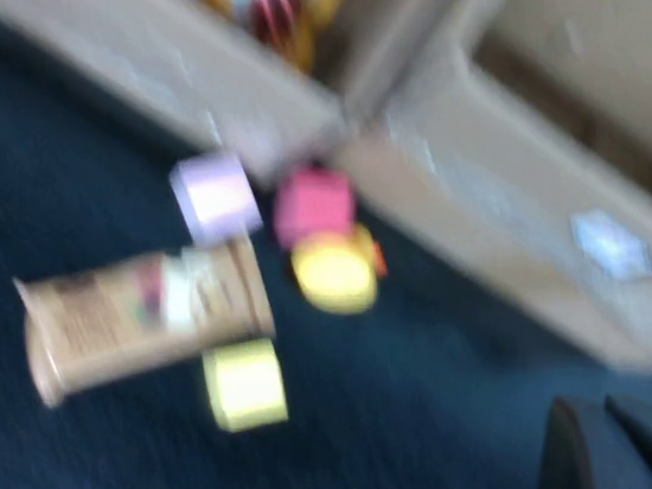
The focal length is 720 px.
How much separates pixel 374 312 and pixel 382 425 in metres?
0.072

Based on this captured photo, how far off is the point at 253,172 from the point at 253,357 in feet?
0.377

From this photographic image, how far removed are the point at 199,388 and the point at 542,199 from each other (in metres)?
0.222

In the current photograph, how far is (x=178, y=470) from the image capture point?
0.412m

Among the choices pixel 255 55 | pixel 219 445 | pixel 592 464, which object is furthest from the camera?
pixel 219 445

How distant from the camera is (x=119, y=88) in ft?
1.405

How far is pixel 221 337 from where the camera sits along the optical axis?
1.401 feet

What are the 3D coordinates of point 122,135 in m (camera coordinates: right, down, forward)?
(-0.121, -0.064, 0.427)

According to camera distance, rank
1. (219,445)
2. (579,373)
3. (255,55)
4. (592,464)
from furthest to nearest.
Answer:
1. (579,373)
2. (219,445)
3. (255,55)
4. (592,464)

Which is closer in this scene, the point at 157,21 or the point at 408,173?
the point at 157,21

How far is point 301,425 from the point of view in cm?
44.3

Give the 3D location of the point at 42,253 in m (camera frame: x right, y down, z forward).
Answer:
(-0.158, 0.005, 0.401)

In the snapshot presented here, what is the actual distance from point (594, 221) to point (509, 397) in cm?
16.8

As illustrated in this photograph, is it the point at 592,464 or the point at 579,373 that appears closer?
the point at 592,464

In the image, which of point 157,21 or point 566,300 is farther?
point 566,300

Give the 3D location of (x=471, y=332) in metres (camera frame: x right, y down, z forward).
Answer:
(0.100, 0.061, 0.497)

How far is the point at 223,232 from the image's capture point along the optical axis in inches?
16.90

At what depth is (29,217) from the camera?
401 mm

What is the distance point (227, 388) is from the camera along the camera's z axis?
1.407 feet

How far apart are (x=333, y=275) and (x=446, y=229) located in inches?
3.34

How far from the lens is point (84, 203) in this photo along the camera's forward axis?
41.3cm

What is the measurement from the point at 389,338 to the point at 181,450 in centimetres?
15.0

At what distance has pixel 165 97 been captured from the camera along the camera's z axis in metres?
0.423
